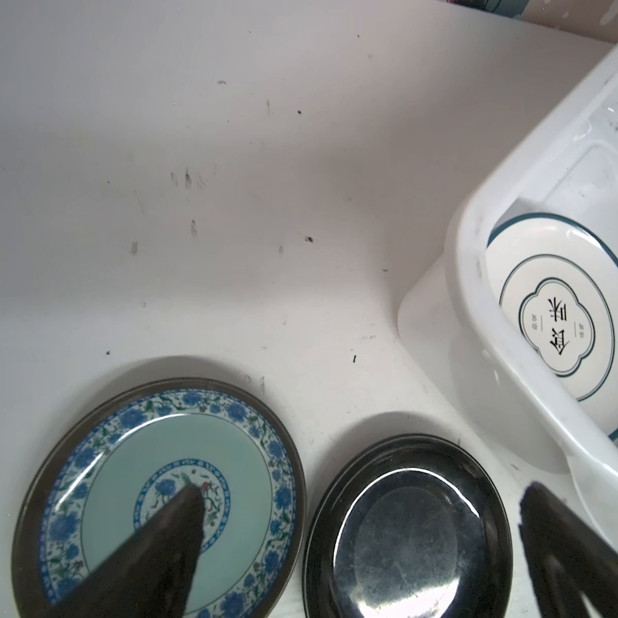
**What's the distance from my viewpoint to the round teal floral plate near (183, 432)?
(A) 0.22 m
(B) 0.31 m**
A

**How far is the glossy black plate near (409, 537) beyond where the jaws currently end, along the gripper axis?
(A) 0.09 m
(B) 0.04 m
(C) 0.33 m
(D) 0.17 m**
A

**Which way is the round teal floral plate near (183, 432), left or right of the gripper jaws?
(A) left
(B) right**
A

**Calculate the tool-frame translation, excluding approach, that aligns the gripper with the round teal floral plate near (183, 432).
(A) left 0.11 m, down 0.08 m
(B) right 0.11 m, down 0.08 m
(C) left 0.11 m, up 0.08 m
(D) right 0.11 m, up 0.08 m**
A

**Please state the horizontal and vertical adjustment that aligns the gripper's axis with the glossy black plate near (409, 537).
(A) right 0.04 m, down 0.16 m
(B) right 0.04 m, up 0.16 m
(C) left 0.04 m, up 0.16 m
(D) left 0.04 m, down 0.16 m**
A

